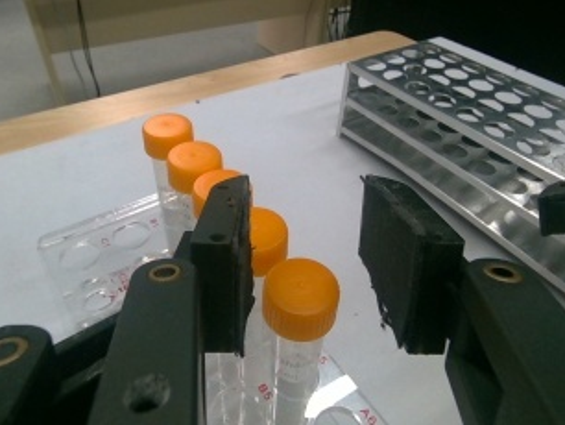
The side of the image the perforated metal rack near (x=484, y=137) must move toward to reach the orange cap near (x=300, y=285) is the left.
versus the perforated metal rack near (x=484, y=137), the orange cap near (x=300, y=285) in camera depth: closer
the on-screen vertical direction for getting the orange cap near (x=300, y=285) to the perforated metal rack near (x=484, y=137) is up
